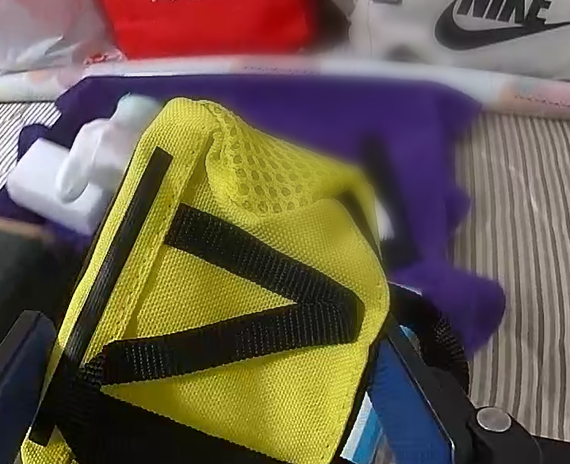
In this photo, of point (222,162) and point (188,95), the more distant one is point (188,95).
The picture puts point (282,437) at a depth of 10 cm.
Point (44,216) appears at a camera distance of 34 cm.
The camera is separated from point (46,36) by 47 cm.
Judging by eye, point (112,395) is 9 cm from the camera.
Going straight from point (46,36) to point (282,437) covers 53 cm.
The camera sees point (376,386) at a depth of 11 cm.
